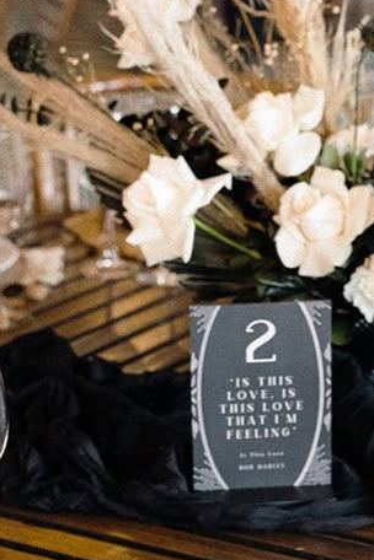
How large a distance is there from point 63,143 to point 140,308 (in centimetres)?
49

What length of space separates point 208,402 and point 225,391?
2 cm

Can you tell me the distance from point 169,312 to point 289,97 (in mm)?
560

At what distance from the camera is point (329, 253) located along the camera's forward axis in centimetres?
149

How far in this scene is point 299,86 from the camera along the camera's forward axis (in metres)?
1.59

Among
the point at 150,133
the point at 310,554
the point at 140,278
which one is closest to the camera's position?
the point at 310,554

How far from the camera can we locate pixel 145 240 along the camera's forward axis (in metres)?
1.48

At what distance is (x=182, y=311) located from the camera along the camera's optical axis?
2026 mm

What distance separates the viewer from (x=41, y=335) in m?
1.82

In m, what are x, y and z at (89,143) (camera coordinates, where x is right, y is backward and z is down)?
(-0.10, -1.65, -0.13)

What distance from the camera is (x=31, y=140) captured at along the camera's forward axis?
5.30 feet

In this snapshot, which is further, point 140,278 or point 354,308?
point 140,278

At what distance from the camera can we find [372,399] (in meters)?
1.56

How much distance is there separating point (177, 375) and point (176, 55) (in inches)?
13.4

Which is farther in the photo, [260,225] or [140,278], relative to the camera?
[140,278]

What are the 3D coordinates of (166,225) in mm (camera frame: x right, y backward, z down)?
(-18, -1476, -48)

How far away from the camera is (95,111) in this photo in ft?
5.31

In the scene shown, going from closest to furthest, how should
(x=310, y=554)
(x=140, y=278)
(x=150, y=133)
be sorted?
(x=310, y=554)
(x=150, y=133)
(x=140, y=278)

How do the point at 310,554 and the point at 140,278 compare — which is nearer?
the point at 310,554

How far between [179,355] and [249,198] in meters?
0.31

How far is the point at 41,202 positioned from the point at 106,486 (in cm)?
115

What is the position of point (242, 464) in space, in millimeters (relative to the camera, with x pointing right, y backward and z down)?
(49, -1467, 164)

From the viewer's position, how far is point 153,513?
1.43 metres
